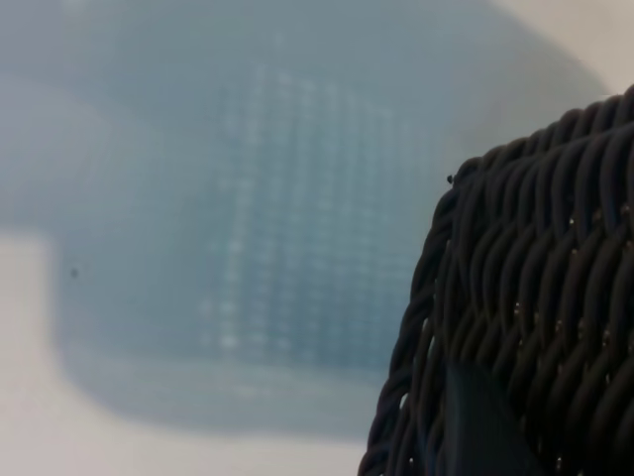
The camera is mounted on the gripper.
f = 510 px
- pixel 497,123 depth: 379 mm
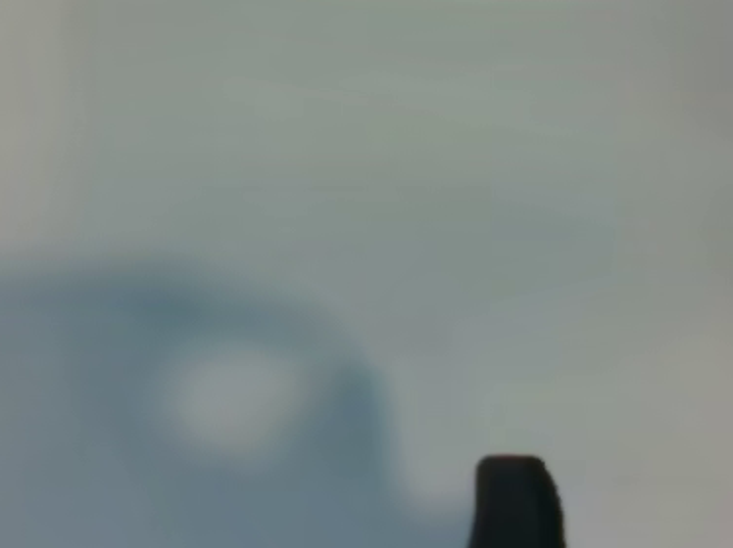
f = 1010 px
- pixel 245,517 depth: 335 mm
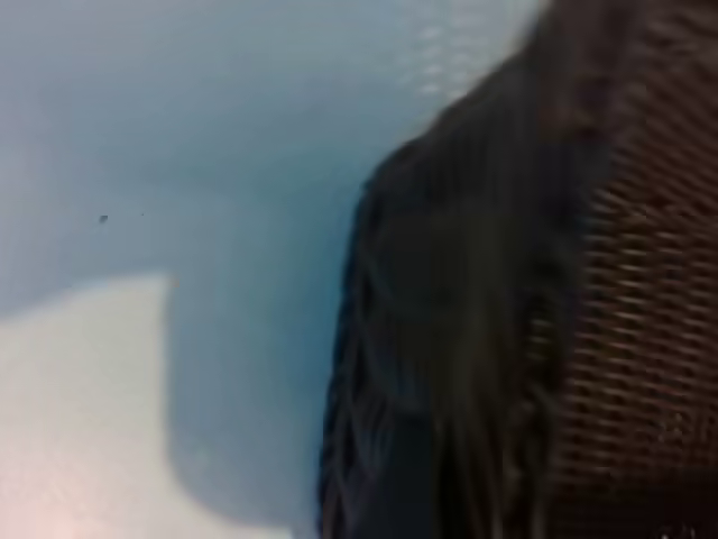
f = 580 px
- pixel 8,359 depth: 206 mm
